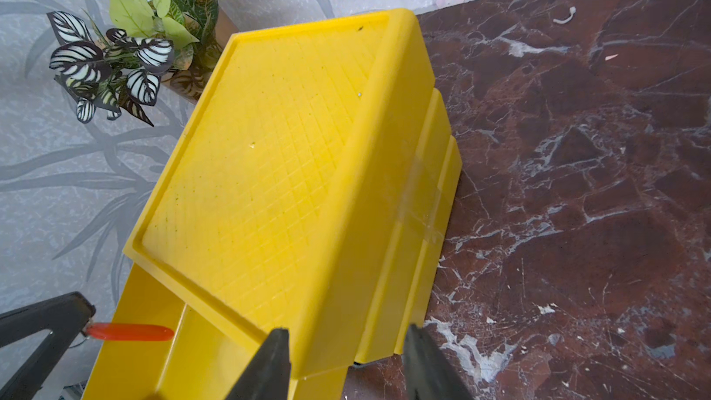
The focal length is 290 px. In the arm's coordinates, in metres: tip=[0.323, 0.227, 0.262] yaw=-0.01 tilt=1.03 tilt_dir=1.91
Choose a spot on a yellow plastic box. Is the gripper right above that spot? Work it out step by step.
Yellow plastic box: at (290, 230)
Going straight down, the gripper lands at: (470, 339)
Offset right in the picture: about -0.055 m
Offset up in the picture: about 0.050 m
Picture right, in the arm's axes = (cos(yaw), sin(yaw)) = (cos(-0.01), sin(-0.01)) = (1.000, -0.010)
Picture up, in the arm's axes = (-sin(yaw), cos(yaw)) = (0.010, 1.000)
Move = offset right * picture right + offset up * picture up = -0.055 * (1.000, -0.010) + 0.050 * (0.010, 1.000) = (-0.054, 0.051) m
Target = tip + move = (0.323, 0.227) + (-0.054, 0.051) = (0.269, 0.278) m
Distance to move = sqrt((-0.054)^2 + 0.051^2) = 0.074 m
Lined up (within 0.02 m)? 0.074 >= 0.02, so no
